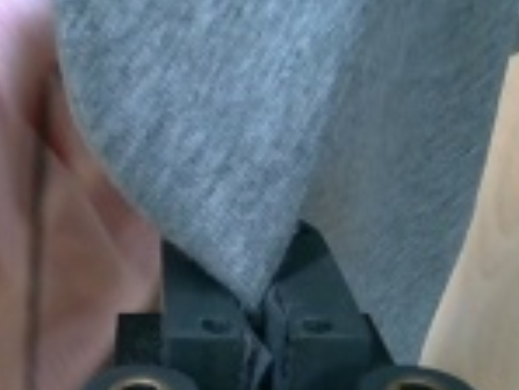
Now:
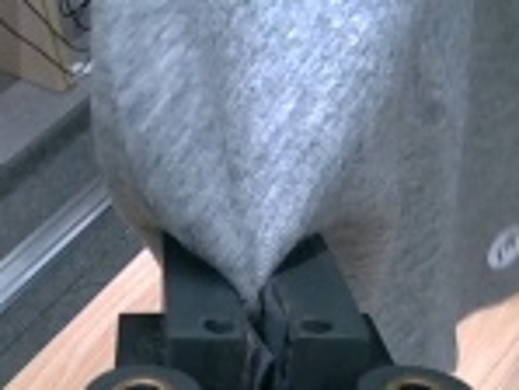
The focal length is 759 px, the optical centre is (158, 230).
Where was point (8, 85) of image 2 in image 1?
out of view
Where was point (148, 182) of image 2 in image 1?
moved
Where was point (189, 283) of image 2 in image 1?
on the gripper
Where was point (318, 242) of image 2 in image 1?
on the gripper
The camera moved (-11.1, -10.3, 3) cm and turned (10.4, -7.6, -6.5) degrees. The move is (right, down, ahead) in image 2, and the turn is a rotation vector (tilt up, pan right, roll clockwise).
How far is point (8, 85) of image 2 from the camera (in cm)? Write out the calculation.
In image 1: out of view, so can't triangulate
Depth ≈ 182.3 cm
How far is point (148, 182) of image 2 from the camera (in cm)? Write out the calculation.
In image 1: it moved, so can't triangulate
Depth ≈ 9.7 cm
